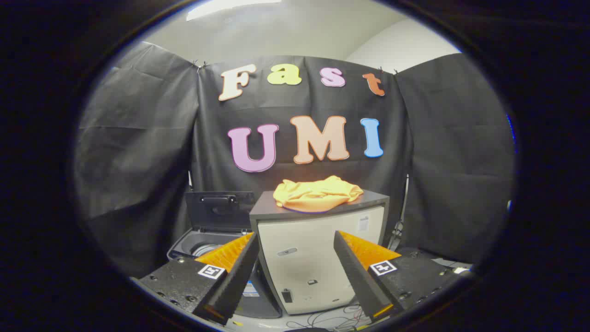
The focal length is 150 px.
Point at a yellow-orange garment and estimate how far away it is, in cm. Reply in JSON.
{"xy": [312, 197], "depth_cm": 34.3}
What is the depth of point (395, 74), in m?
0.83
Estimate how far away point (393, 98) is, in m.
0.85
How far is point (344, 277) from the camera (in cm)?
36.0
